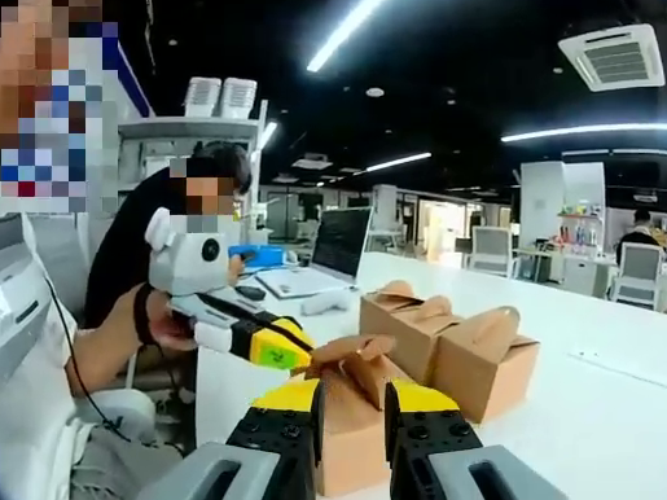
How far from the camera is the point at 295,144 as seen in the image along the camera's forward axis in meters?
5.156

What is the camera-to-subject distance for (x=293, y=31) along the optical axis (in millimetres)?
1974

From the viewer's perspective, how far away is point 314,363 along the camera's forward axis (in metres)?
0.207

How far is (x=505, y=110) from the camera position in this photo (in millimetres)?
2858

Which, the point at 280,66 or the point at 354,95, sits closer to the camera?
the point at 280,66

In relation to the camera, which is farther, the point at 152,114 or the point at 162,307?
the point at 152,114

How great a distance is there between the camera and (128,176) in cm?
231.3

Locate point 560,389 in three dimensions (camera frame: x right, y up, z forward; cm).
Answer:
(31.8, -19.9, 24.8)

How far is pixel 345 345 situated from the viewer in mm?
204

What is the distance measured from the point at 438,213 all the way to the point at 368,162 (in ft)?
5.963

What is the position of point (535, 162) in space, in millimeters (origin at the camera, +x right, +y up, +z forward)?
(4000, 1794, 4156)

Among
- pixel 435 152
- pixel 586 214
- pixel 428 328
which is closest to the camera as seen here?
pixel 428 328

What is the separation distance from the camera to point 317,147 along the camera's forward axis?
17.327ft

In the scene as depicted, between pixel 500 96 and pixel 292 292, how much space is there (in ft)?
11.477

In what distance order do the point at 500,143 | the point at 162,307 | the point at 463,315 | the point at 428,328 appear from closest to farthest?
the point at 162,307, the point at 428,328, the point at 463,315, the point at 500,143

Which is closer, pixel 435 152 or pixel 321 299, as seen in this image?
pixel 321 299

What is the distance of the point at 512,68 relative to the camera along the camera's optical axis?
74.87 inches

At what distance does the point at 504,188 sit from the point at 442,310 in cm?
604.0

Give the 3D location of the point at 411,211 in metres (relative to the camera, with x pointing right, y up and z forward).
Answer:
(1.600, 0.798, 5.453)

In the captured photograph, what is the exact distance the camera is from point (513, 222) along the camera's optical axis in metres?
4.841

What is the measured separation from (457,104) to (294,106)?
236.7 centimetres

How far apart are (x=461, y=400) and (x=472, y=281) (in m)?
0.839

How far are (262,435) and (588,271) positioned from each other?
3295 millimetres
